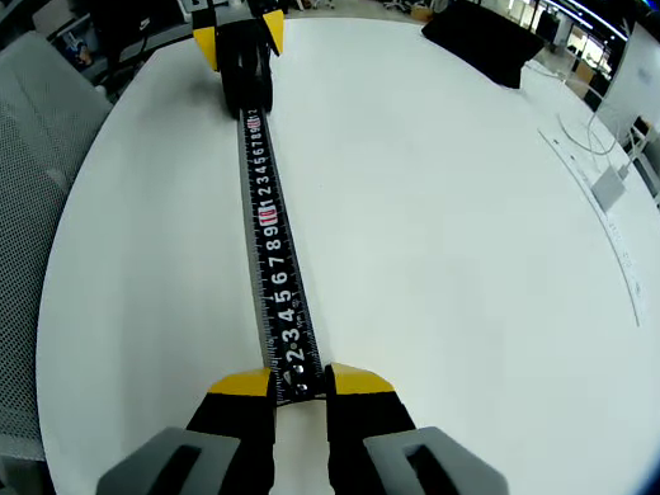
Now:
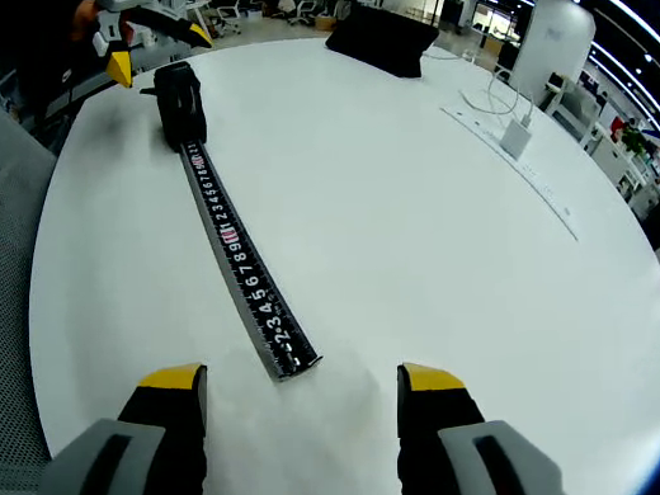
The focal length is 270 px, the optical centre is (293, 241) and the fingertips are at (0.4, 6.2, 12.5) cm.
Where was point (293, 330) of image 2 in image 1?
[310, 352]
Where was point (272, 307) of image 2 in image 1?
[293, 316]
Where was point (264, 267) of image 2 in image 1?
[296, 263]
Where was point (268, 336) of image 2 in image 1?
[278, 352]
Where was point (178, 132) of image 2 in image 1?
[239, 96]
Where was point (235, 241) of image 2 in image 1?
[272, 224]
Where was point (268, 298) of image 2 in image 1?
[292, 304]
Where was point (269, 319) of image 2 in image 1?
[287, 330]
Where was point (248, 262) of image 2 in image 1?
[280, 252]
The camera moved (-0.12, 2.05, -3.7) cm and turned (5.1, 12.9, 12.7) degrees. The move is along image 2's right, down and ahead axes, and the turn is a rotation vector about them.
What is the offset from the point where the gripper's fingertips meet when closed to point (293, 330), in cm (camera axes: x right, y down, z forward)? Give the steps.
Same point in image 1: (310, 352)
Lens distortion: too large to triangulate
Depth by eye: about 14.1 cm
Right of the camera: about 0.0 cm
Down from the camera: about 4.8 cm
Offset = (right, down, depth) - fingertips = (0.0, 4.8, 14.1) - (0.4, 6.2, 12.5) = (-0.4, -1.4, 1.6) cm
Is that point where the fingertips would close? no
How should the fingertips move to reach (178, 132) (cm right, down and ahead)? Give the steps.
Same point in image 1: (239, 96)
Lens distortion: too large to triangulate
Depth by eye: about 23.5 cm
Right of the camera: about -11.4 cm
Down from the camera: about -10.8 cm
Offset = (right, down, depth) - fingertips = (-11.4, -10.8, 23.5) - (0.4, 6.2, 12.5) = (-11.8, -17.0, 11.0) cm
Is that point where the fingertips would close? no
